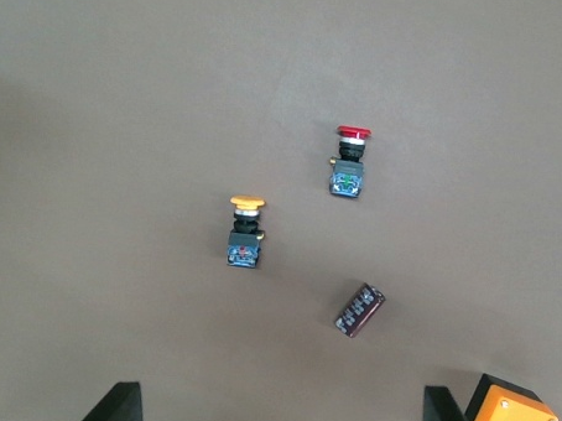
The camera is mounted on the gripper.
Question: The surface at x=322, y=93 — depth? Answer in a sentence.
Answer: The distance between the lens and the surface at x=322, y=93 is 55.8 centimeters.

Question: The surface at x=256, y=311 — depth? Answer in a sentence.
Answer: The distance between the lens and the surface at x=256, y=311 is 59.1 centimeters.

Question: The surface at x=55, y=84 — depth? Answer in a sentence.
Answer: The distance between the lens and the surface at x=55, y=84 is 58.9 centimeters.

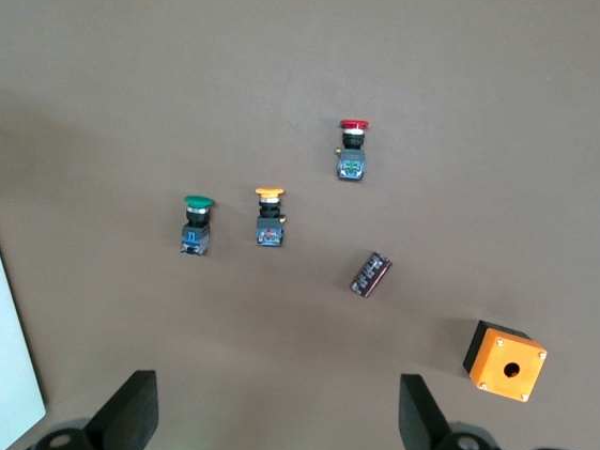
Question: The surface at x=51, y=167 — depth? Answer in a sentence.
Answer: The distance between the lens and the surface at x=51, y=167 is 61.0 centimeters.

Question: The surface at x=95, y=402 — depth? Answer in a sentence.
Answer: The distance between the lens and the surface at x=95, y=402 is 65.7 centimeters.

Question: The surface at x=409, y=135 — depth? Answer in a sentence.
Answer: The distance between the lens and the surface at x=409, y=135 is 56.8 centimeters.

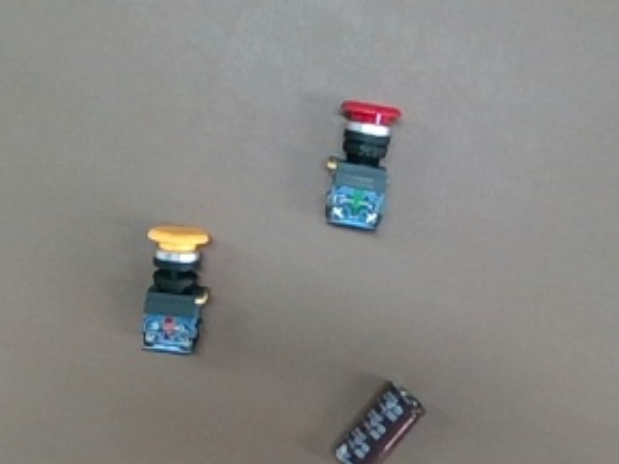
Question: The surface at x=408, y=272 — depth? Answer in a sentence.
Answer: The distance between the lens and the surface at x=408, y=272 is 55.2 centimeters.

Question: The surface at x=315, y=422 — depth? Answer in a sentence.
Answer: The distance between the lens and the surface at x=315, y=422 is 56.4 centimeters.

Question: The surface at x=380, y=330 — depth? Answer in a sentence.
Answer: The distance between the lens and the surface at x=380, y=330 is 55.7 centimeters.

